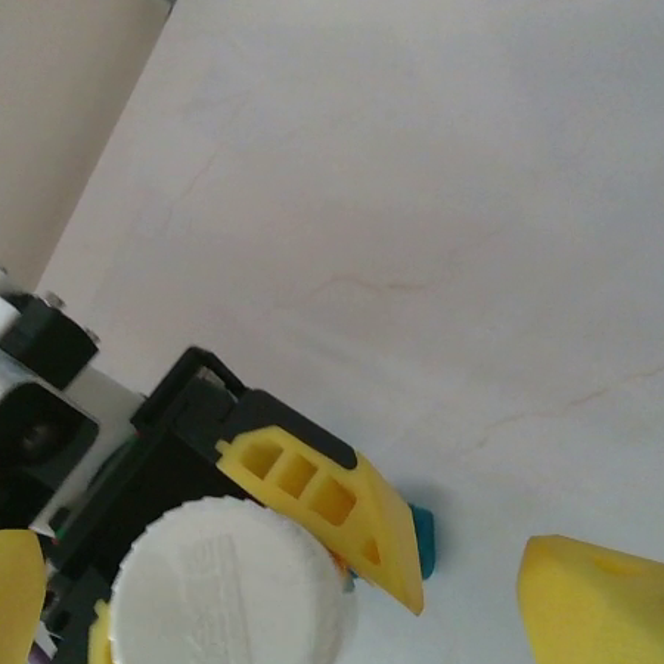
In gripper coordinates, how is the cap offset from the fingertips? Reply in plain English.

0.9cm left, 1.1cm down and 0.3cm forward, relative to the hand.

